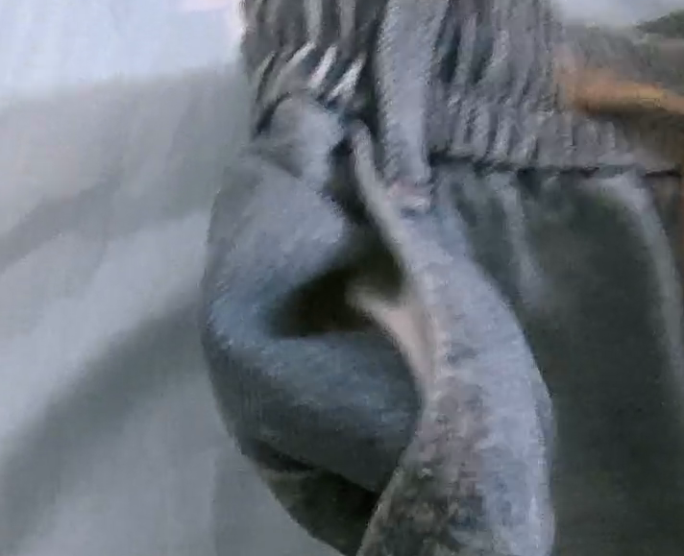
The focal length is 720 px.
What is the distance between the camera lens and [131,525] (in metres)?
0.172

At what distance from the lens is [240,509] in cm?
17.5

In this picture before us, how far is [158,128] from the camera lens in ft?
0.640

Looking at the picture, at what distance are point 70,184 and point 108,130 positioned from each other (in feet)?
0.060

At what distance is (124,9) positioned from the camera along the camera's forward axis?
20.3cm

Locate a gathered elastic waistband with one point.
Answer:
(439, 56)

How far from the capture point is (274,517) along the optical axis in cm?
17.6

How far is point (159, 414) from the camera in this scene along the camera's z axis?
17.9 centimetres

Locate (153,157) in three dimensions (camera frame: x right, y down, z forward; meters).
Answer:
(-0.053, -0.035, 0.193)

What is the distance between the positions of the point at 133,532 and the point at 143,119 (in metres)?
0.111

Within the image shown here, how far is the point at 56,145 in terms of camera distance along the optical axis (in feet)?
0.628

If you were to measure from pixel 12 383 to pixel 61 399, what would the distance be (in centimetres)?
1.5

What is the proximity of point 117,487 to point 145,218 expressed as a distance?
70mm

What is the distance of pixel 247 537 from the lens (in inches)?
6.85

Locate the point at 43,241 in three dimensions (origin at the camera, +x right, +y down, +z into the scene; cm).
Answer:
(-8.2, -1.3, 18.5)
